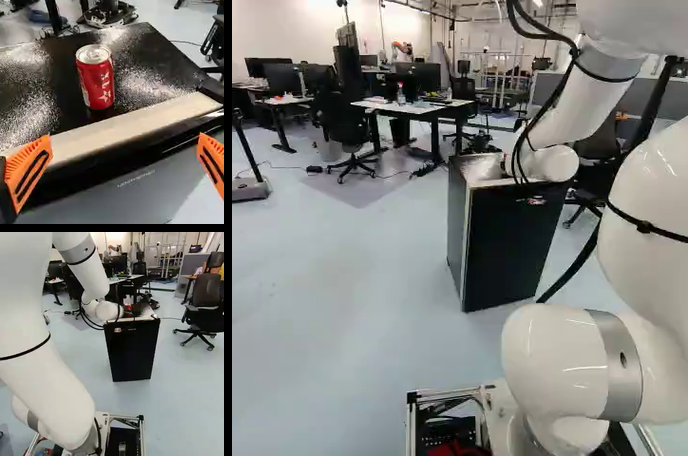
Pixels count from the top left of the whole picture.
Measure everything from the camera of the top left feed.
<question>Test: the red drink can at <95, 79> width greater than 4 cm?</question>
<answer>Yes</answer>
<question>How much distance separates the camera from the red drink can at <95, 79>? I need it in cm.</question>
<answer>29.1</answer>
